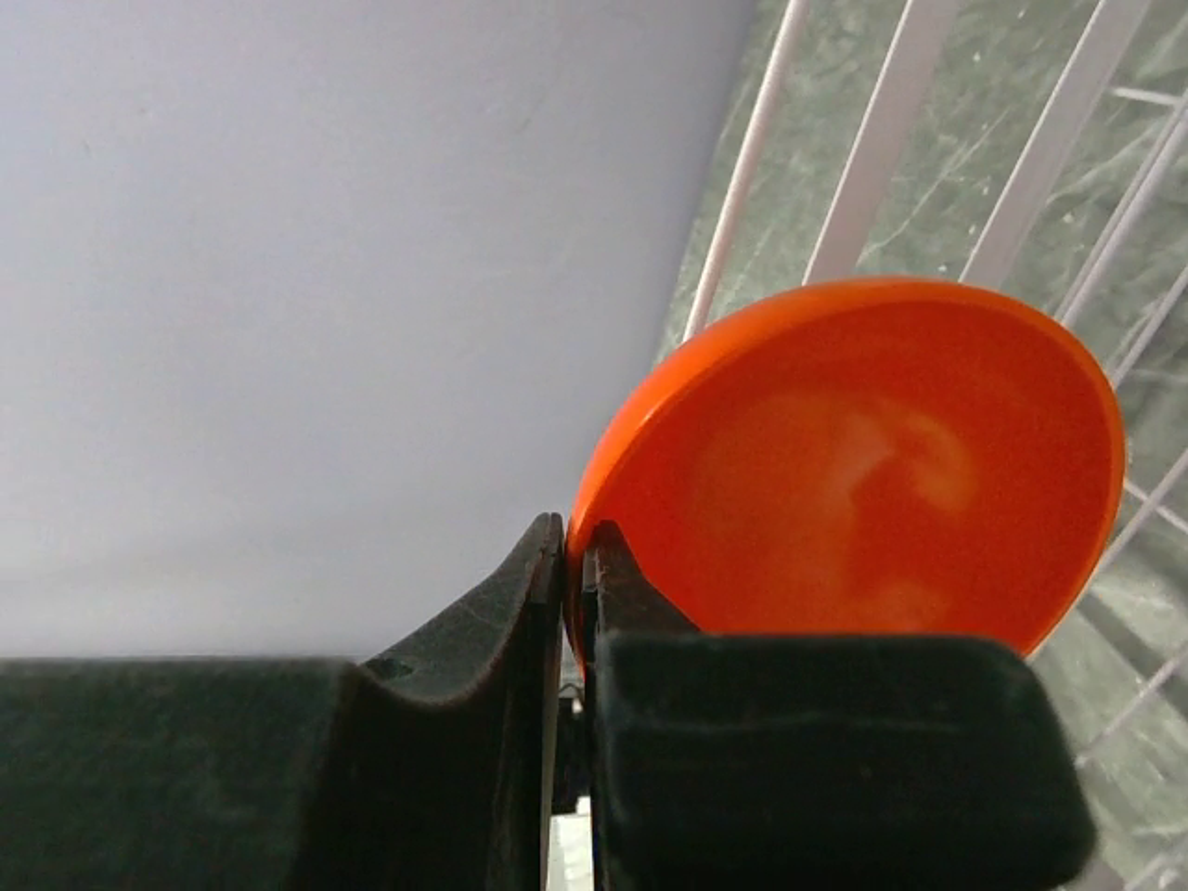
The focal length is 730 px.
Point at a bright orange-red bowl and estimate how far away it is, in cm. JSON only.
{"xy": [873, 455], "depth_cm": 17.4}
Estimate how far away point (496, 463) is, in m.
0.742
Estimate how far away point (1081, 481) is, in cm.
15.6
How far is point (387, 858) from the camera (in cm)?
3.8
